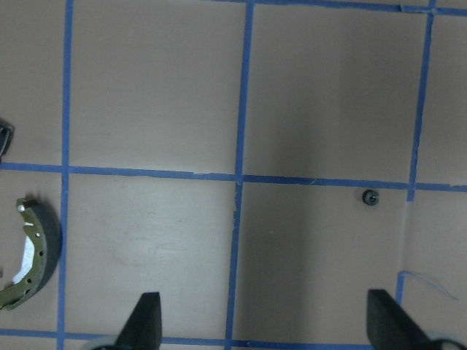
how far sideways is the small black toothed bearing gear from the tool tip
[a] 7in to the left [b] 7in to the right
b

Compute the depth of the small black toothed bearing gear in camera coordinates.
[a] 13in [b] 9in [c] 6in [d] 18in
d

